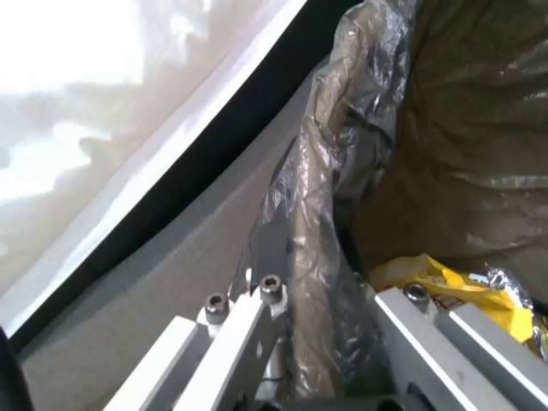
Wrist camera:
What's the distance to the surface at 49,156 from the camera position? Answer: 22.8 centimetres
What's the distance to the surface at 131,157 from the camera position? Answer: 27.9 centimetres
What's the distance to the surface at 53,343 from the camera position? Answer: 32.2 centimetres
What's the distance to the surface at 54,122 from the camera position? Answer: 22.0 centimetres
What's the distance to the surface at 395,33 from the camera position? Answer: 13.6 centimetres
